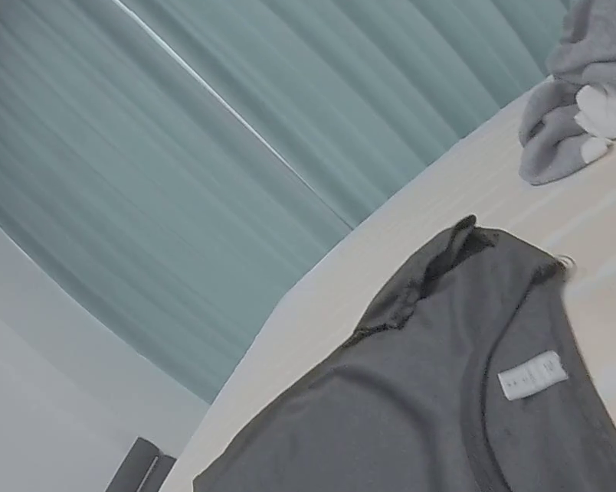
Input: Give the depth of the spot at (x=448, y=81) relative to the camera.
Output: ~1.46 meters
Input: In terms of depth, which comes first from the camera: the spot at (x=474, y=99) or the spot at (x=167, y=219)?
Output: the spot at (x=474, y=99)
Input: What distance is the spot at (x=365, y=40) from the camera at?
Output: ~1.51 meters
